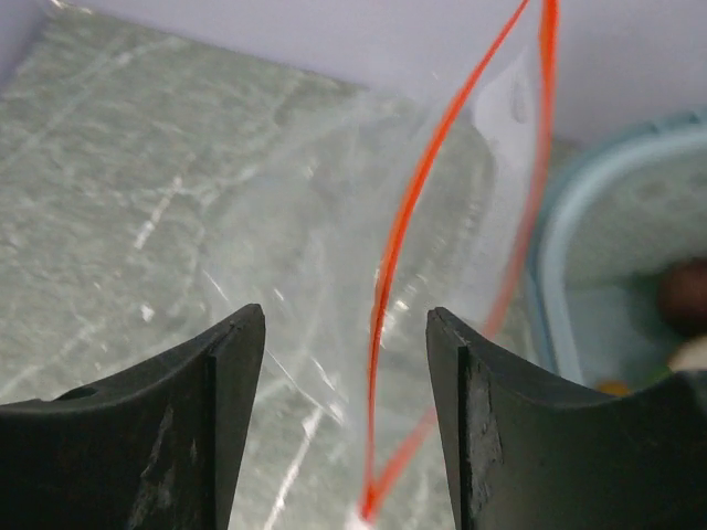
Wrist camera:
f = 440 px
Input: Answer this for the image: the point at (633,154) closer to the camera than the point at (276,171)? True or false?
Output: true
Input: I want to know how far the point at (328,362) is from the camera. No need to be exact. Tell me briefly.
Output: Around 34 cm.
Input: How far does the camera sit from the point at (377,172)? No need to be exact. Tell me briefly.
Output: About 38 cm.
